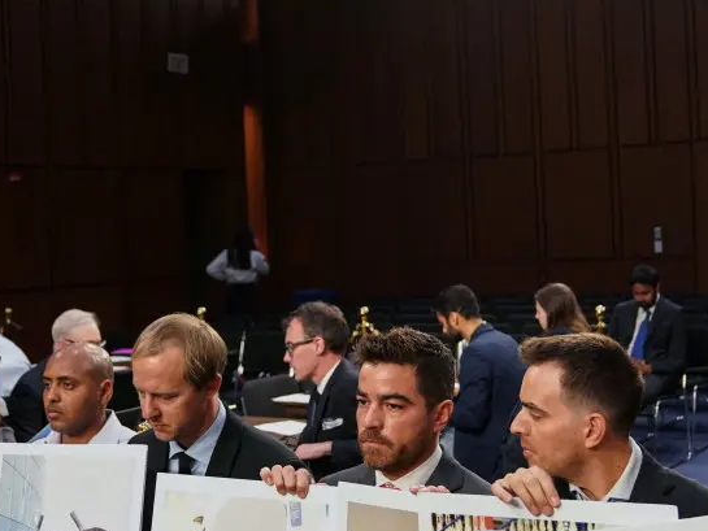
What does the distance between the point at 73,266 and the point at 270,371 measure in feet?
14.2

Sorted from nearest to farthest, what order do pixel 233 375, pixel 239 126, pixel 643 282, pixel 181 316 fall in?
1. pixel 181 316
2. pixel 643 282
3. pixel 233 375
4. pixel 239 126

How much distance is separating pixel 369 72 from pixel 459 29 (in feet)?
4.49

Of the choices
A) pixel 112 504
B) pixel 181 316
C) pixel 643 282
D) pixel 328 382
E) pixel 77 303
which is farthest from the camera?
pixel 77 303

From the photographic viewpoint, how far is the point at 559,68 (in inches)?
579

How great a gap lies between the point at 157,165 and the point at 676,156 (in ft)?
20.6

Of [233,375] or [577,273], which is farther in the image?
[577,273]

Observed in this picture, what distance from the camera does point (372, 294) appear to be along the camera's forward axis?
52.0 ft

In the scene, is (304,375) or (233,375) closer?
(304,375)

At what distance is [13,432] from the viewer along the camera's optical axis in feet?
17.0

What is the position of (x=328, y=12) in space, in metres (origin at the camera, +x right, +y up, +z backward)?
(-0.36, 3.42, -16.04)

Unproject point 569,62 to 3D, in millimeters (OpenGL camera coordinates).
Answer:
(2613, 2465, -14652)

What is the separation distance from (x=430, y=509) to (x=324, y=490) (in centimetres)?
28

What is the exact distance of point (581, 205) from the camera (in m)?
14.5

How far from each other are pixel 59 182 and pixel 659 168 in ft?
23.1

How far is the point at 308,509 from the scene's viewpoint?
2.38 m

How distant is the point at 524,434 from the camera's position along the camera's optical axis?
2503 mm

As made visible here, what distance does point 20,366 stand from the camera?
670 centimetres

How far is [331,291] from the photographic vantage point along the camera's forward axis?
14.5m

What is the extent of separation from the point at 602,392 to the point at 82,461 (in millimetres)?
1226

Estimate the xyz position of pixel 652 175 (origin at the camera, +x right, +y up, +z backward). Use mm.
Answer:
(3502, 1049, -14182)

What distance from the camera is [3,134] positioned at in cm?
1282

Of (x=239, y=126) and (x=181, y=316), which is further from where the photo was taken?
(x=239, y=126)
